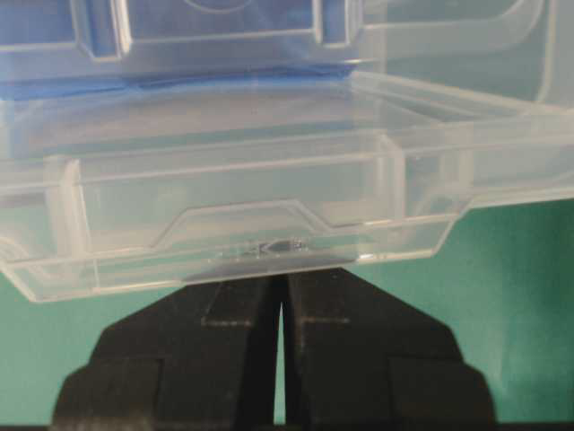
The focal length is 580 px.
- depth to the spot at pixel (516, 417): 0.364 meters
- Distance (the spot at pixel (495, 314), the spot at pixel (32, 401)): 0.263 meters
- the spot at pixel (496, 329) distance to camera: 0.346 meters
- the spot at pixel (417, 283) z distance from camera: 0.328 meters
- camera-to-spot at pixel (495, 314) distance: 0.343 meters
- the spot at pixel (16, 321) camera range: 0.295 meters
